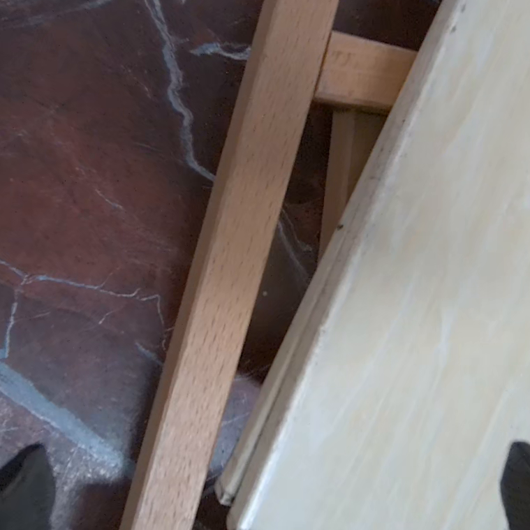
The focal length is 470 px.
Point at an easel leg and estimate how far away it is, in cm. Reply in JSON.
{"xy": [248, 234], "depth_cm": 13.4}
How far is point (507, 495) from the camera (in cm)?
9.3
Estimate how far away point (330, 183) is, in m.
0.170
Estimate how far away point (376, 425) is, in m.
0.141
